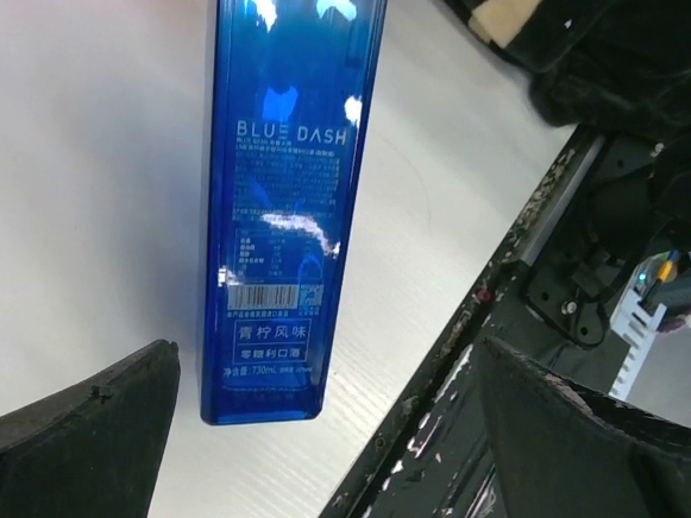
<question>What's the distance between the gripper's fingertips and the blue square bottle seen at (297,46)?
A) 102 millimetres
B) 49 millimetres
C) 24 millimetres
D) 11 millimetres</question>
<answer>A</answer>
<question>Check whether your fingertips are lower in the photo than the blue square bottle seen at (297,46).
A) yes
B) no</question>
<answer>A</answer>
